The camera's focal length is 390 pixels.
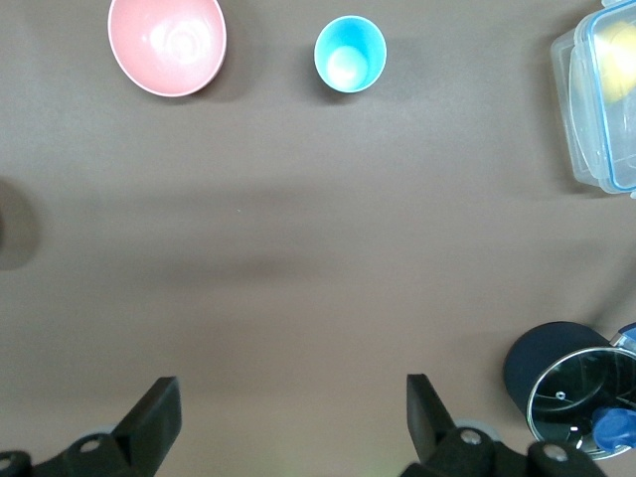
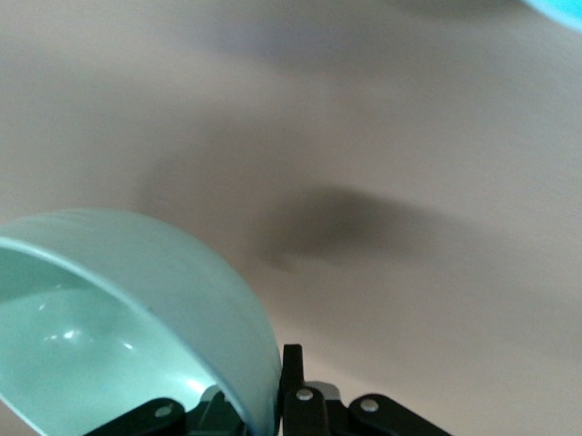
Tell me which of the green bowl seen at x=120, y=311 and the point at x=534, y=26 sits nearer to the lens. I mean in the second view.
The point at x=534, y=26, it seems.
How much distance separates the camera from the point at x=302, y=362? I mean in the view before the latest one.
It's about 593mm away.
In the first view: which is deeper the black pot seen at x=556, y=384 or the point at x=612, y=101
The black pot seen at x=556, y=384 is deeper.
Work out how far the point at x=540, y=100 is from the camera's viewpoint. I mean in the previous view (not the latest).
About 493mm.
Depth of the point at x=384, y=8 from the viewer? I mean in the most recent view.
Approximately 156mm.
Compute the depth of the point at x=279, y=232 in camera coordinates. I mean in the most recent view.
Around 226mm.
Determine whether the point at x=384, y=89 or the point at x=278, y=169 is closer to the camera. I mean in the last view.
The nearer one is the point at x=384, y=89.
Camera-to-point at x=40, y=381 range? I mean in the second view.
166mm from the camera.
